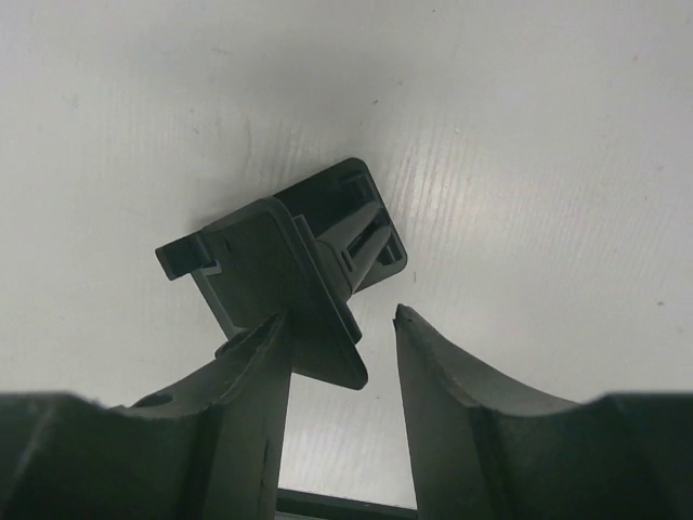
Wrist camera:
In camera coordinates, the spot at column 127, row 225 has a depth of 0.243 m.
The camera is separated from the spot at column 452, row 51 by 0.219 m.
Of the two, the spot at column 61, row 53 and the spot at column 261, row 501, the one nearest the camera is the spot at column 261, row 501.
